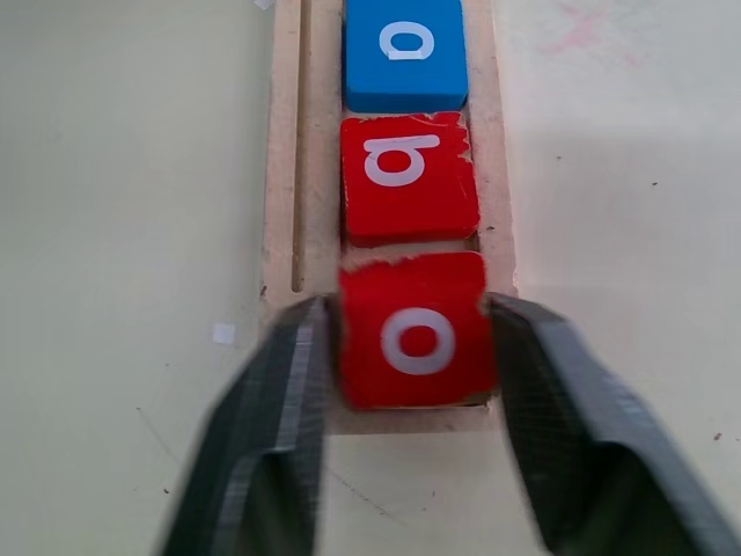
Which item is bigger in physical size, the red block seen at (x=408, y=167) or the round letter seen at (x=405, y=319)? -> the red block
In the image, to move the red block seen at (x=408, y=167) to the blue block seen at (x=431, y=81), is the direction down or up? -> up
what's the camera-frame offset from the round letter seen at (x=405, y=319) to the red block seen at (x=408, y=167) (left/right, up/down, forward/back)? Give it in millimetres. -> right by 2 millimetres, up by 34 millimetres, forward by 15 millimetres
